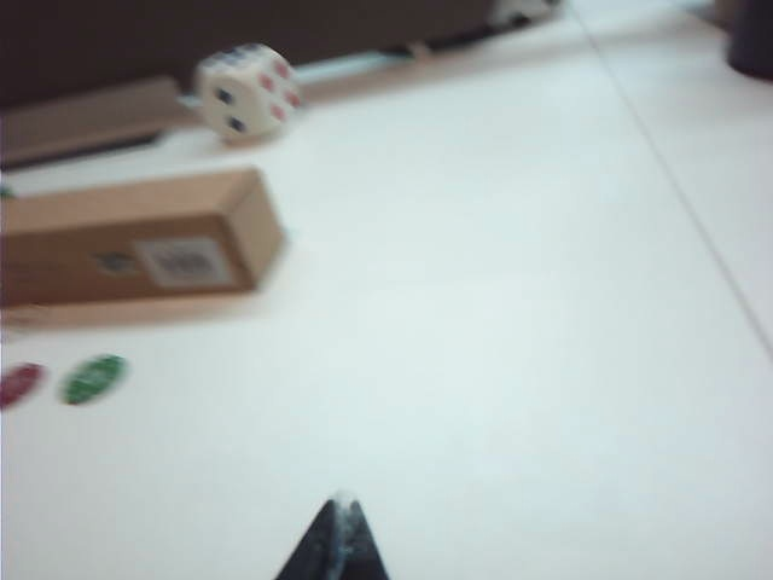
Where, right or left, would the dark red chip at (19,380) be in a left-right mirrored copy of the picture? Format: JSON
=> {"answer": "right"}
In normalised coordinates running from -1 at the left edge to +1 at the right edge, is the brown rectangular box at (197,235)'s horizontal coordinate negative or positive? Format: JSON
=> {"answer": "negative"}
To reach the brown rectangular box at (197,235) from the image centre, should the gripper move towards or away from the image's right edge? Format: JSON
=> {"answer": "away from"}
